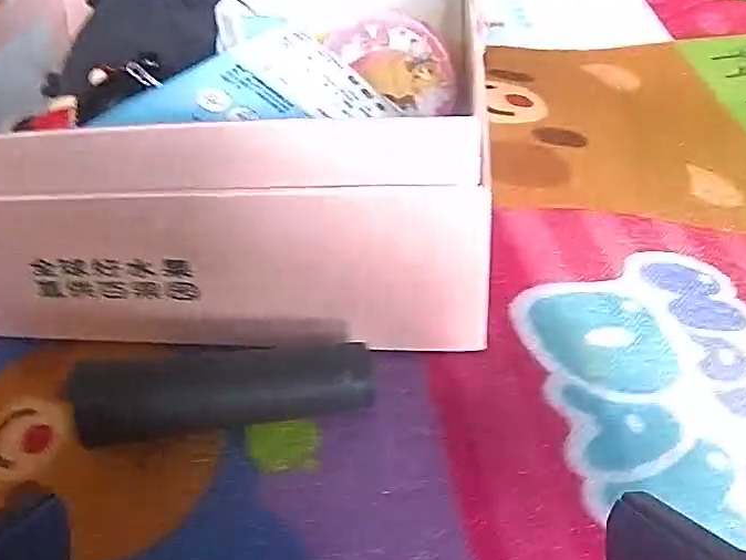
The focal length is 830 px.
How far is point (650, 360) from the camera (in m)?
0.22
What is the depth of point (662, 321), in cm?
23.4
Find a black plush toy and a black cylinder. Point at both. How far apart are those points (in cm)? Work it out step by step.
Black plush toy: pixel (159, 7), depth ≈ 27.7 cm
Black cylinder: pixel (123, 402), depth ≈ 19.3 cm
Difference across the image ≈ 12.9 cm
Depth difference = 27.7 - 19.3 = 8.4 cm
Straight-line distance = sqrt(difference across the image^2 + depth difference^2) = sqrt(12.9^2 + 8.4^2) = 15.4 cm
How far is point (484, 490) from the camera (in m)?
0.18
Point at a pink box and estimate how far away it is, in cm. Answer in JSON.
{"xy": [270, 231], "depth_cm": 20.3}
